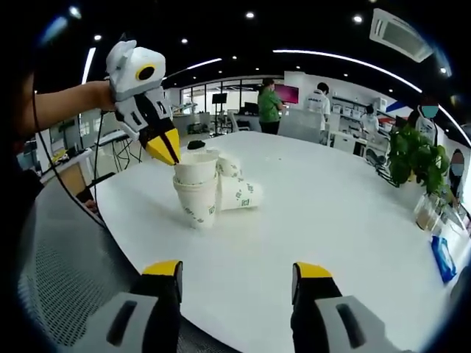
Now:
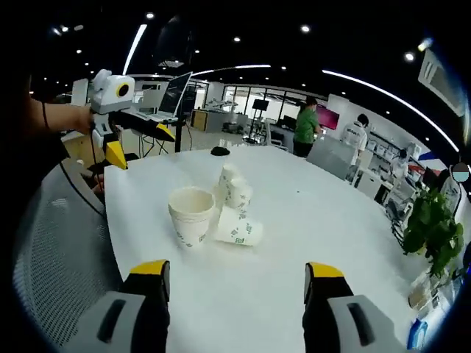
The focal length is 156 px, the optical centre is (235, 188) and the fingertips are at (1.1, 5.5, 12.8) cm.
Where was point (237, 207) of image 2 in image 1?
[231, 176]
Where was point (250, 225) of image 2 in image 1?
[251, 185]
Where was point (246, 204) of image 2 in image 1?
[239, 174]
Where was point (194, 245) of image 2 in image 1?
[205, 220]
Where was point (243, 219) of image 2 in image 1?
[242, 181]
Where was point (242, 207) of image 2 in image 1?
[236, 177]
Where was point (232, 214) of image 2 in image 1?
[231, 179]
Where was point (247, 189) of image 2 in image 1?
[236, 160]
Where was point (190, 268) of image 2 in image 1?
[203, 244]
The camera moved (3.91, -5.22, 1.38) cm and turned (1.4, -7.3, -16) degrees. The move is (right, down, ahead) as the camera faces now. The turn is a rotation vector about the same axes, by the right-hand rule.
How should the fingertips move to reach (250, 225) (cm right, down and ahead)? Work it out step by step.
In image 1: (251, 185)
Lens distortion: small
Corrected for the turn = (251, 185) rotated by (-1.4, 7.3, 16) degrees = (271, 196)
Parallax in y = 196 - 225 = -29 px
Pixels from centre = 196 - 188 = 8 px
Depth = (focal length * move down - pixels from centre * move ahead) / parallax = (156 * (-5.22) - 8 * 1.38) / (-29) = (-814.32 - 11.04) / (-29) = -825.36 / (-29) = 28.5 cm
Right of the camera ~ 2.9 cm
Down from the camera ~ 6.9 cm
From the fingertips = (right, down, depth) - fingertips = (2.9, 6.9, 28.5) - (1.1, 5.5, 12.8) = (1.8, 1.4, 15.7) cm
Between the fingers? no
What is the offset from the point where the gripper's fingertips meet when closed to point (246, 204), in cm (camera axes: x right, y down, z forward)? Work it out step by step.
In image 1: (239, 174)
Lens distortion: small
Corrected for the turn = (239, 174) rotated by (-1.4, 7.3, 16) degrees = (262, 182)
Parallax in y = 182 - 204 = -22 px
Pixels from centre = 182 - 188 = -6 px
Depth = (focal length * move down - pixels from centre * move ahead) / parallax = (156 * (-5.22) - (-6) * 1.38) / (-22) = (-814.32 - (-8.28)) / (-22) = -806.04 / (-22) = 36.6 cm
Right of the camera ~ 2.7 cm
Down from the camera ~ 3.9 cm
From the fingertips = (right, down, depth) - fingertips = (2.7, 3.9, 36.6) - (1.1, 5.5, 12.8) = (1.6, -1.6, 23.8) cm
Between the fingers? no
